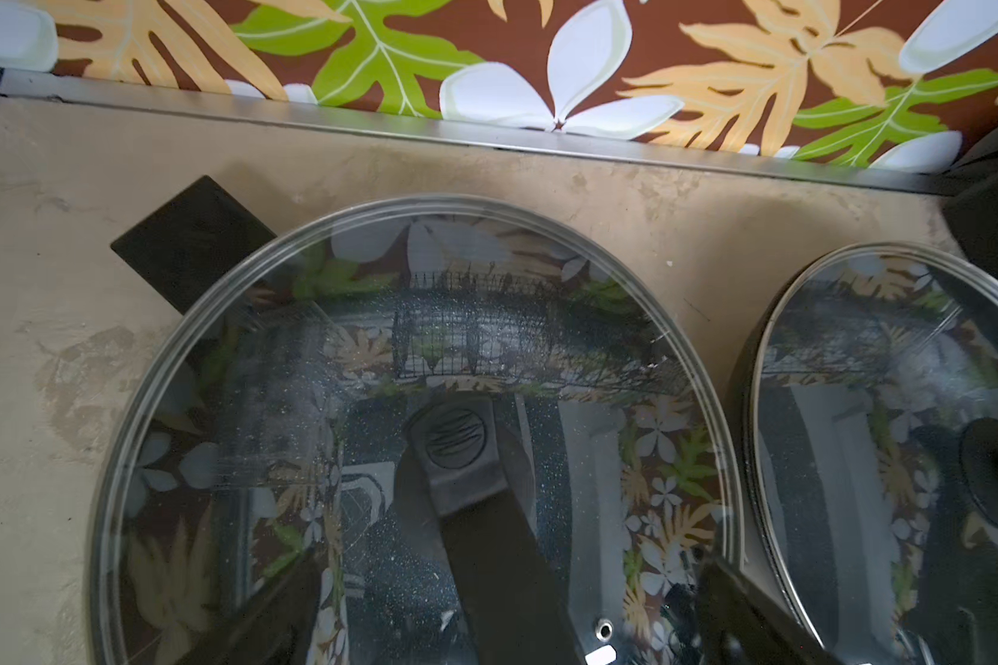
Prompt: From the gripper's perspective, how far above or below its aim is the flat black square at pixel <190, 242>?
Response: 3.3 centimeters up

Prompt: gripper has to go left to reach the flat black square at pixel <190, 242>? Reply YES or NO.
Response: YES

Prompt: Project the fingertip-to-flat black square at pixel <190, 242> vector onto the approach axis: how long is it?
Response: Approximately 18.7 centimeters

